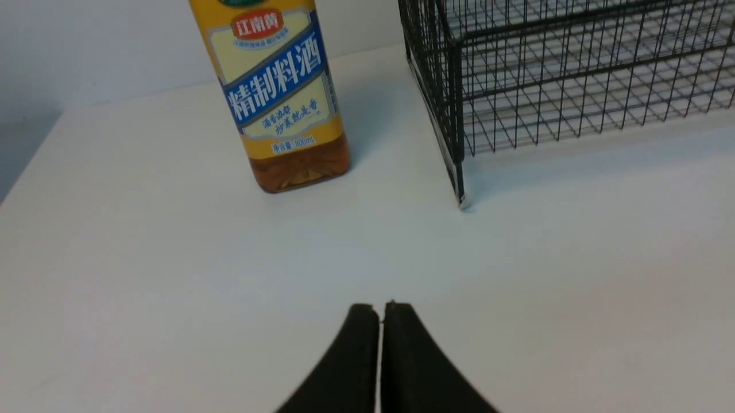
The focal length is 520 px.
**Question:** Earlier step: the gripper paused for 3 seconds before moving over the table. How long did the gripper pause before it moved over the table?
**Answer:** It paused for 3 seconds.

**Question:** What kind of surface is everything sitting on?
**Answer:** A plain, pale tabletop

**Question:** what depth is pixel (611, 121) at
Roughly is fine.
**Answer:** Looks like 40cm.

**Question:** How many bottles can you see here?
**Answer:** There is one bottle.

**Question:** I'd like to know how much farther pixel (68, 269) is than pixel (129, 349) from where the camera is. Roughly is fine.
**Answer:** Depth difference is 6cm.

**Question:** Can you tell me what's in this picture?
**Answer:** A bottle with a yellow and blue label printed in Chinese stands on a pale surface near a black wire rack or basket, with dark gripper tips at the bottom edge.

